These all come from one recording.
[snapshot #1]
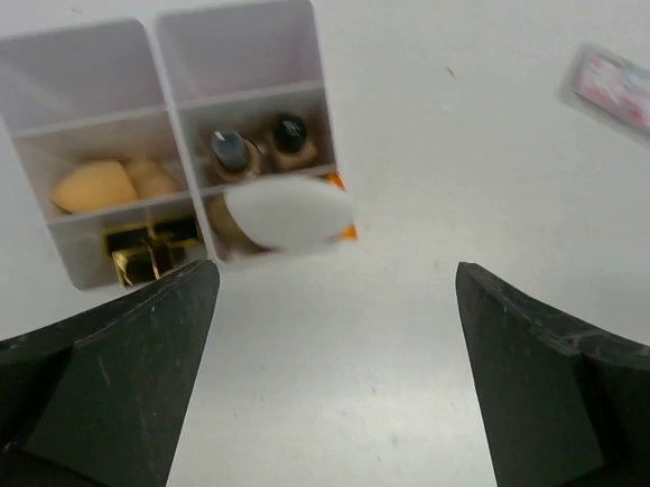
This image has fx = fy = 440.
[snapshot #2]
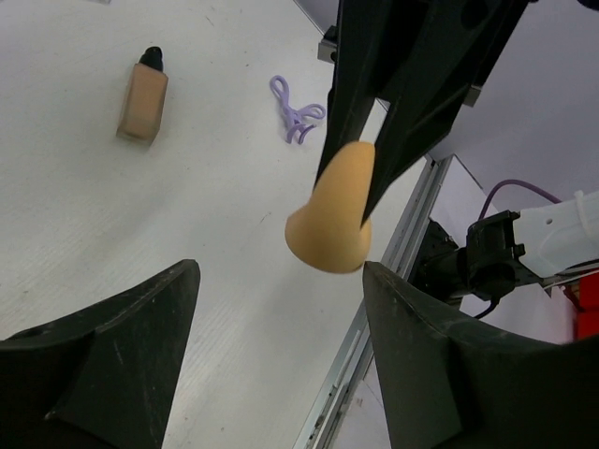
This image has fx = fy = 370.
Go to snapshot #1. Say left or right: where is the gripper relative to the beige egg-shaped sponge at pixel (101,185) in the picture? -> right
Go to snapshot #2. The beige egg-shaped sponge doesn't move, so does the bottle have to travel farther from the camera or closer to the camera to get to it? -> closer
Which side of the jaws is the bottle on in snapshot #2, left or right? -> left
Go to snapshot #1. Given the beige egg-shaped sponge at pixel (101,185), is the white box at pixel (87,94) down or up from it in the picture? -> up
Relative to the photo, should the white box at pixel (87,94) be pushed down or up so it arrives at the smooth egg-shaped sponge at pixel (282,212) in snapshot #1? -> down
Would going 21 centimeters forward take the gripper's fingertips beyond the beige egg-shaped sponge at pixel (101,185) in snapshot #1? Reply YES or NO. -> YES
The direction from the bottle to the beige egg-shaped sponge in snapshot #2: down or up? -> down
